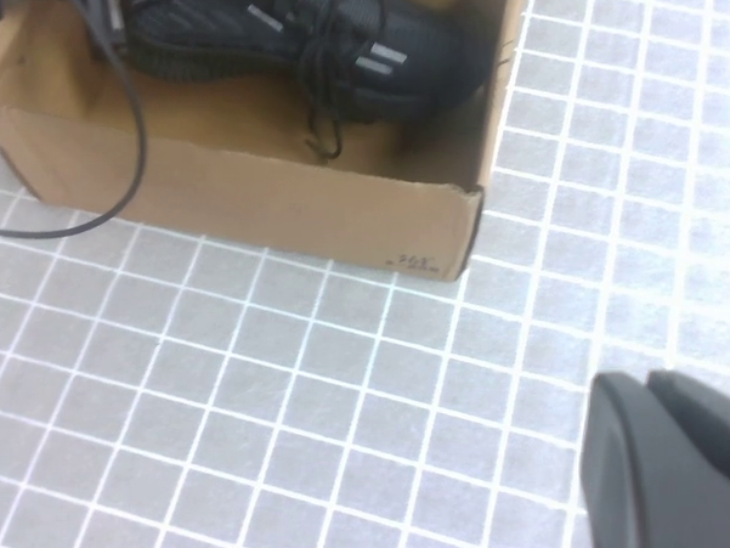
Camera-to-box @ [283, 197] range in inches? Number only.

17.9

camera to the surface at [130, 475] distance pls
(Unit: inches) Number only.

18.5

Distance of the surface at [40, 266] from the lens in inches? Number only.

21.0

